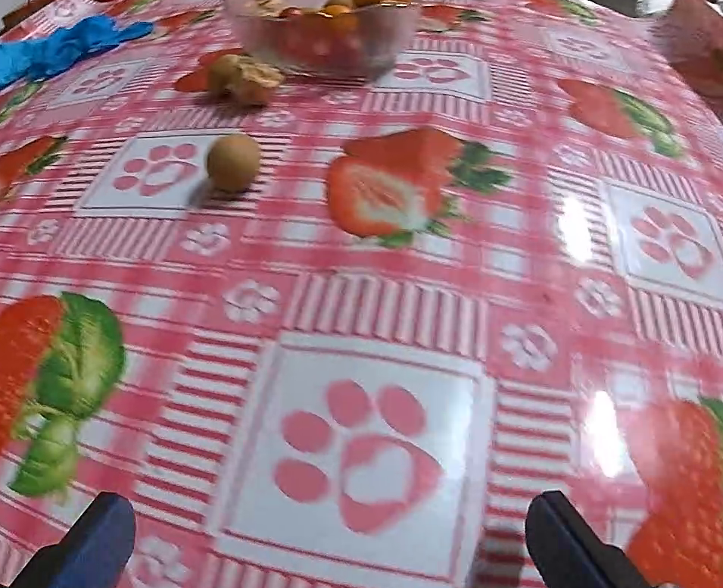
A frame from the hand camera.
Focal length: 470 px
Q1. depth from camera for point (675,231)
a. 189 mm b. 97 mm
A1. a. 189 mm

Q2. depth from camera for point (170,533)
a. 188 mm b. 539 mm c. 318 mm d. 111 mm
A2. d. 111 mm

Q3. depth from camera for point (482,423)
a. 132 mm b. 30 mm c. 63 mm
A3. a. 132 mm

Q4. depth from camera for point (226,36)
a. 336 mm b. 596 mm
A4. a. 336 mm

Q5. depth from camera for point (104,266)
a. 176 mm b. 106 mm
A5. a. 176 mm

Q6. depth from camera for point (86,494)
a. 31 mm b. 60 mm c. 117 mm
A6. c. 117 mm

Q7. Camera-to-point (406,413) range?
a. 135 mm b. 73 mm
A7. a. 135 mm

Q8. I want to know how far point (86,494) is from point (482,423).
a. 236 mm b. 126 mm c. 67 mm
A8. b. 126 mm

